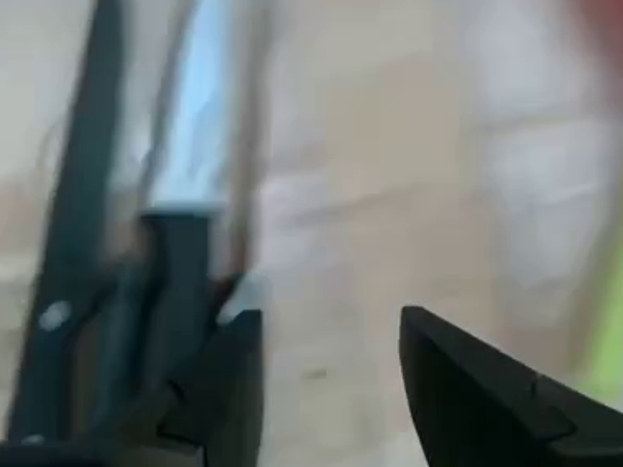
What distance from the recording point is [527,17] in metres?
0.23

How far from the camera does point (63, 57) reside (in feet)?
0.54

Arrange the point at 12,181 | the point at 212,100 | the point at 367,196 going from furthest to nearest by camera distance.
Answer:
the point at 367,196 > the point at 212,100 > the point at 12,181

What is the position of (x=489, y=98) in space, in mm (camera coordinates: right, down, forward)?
(72, -55, 221)

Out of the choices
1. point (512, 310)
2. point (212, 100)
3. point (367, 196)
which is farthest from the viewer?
point (512, 310)

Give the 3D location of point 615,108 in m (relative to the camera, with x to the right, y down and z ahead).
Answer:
(0.133, -0.055, 0.243)

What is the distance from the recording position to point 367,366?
20.1 centimetres

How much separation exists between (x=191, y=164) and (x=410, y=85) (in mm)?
91

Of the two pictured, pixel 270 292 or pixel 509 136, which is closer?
pixel 270 292

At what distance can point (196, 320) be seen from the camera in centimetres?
17.4

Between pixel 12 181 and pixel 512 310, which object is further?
pixel 512 310

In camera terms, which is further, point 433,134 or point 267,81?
point 433,134

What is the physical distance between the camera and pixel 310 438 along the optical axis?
193mm

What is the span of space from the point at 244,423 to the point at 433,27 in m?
0.18

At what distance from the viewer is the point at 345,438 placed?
198mm

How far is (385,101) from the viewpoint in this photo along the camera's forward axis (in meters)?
0.20

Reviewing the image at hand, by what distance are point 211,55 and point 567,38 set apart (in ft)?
0.51

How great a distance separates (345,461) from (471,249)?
0.10 meters

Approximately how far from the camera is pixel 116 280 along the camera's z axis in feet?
0.55

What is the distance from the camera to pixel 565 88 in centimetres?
23.4

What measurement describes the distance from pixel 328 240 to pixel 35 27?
0.393 ft

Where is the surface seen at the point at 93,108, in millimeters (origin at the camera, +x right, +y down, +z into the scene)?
(-70, -40, 167)
